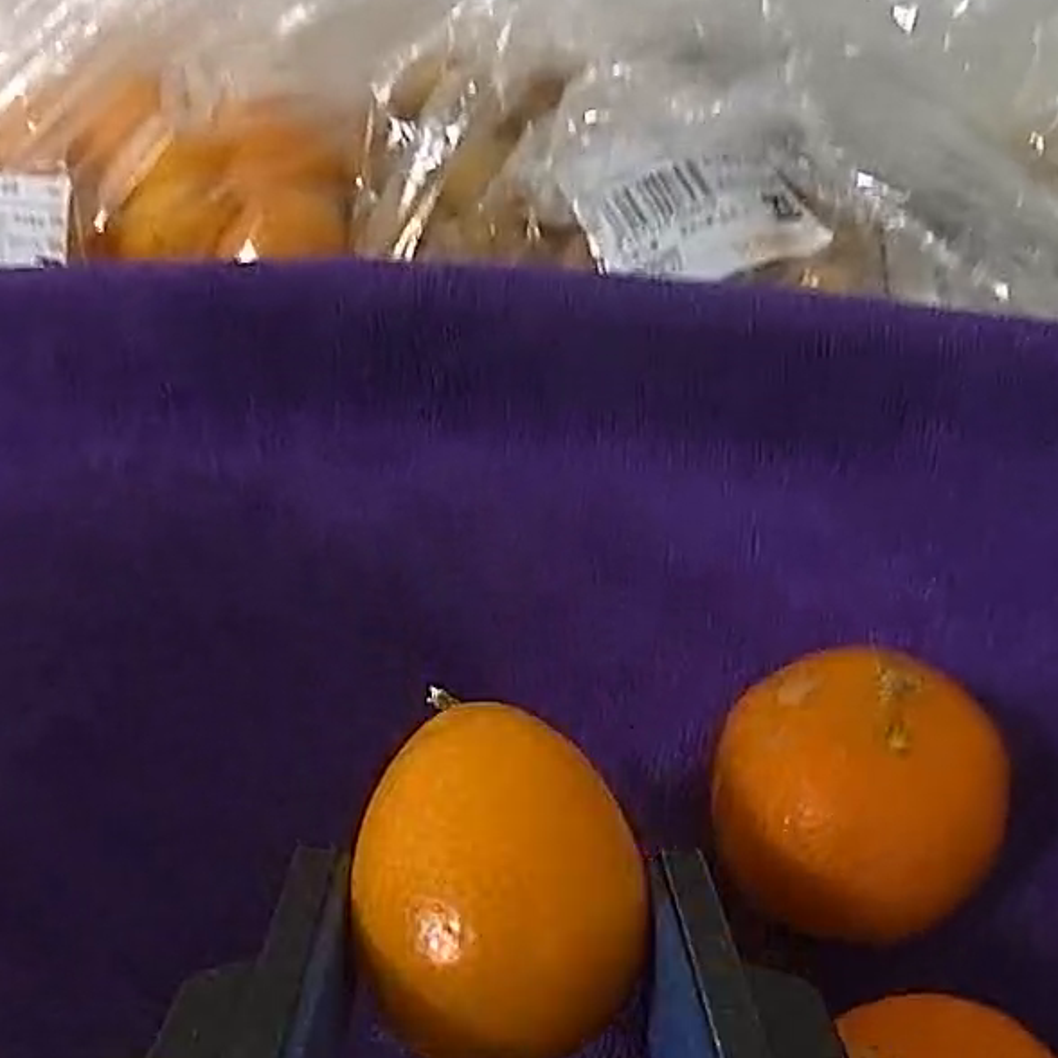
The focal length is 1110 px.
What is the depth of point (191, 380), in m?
0.219
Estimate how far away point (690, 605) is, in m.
0.185
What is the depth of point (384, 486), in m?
0.211
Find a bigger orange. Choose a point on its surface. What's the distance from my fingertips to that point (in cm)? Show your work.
Where the fingertips would meet: pixel (509, 906), depth ≈ 12.9 cm
Bigger orange: pixel (499, 873), depth ≈ 10.4 cm
Forward = object depth − fingertip depth = 10.4 − 12.9 = -2.5 cm
Right of the fingertips ≈ -0.1 cm
Down from the fingertips ≈ -1.1 cm
Straight-line distance = √(forward² + right² + down²) = √((-2.5)² + (-0.1)² + (-1.1)²) = 2.7 cm
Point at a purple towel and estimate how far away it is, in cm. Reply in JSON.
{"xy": [150, 549], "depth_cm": 20.9}
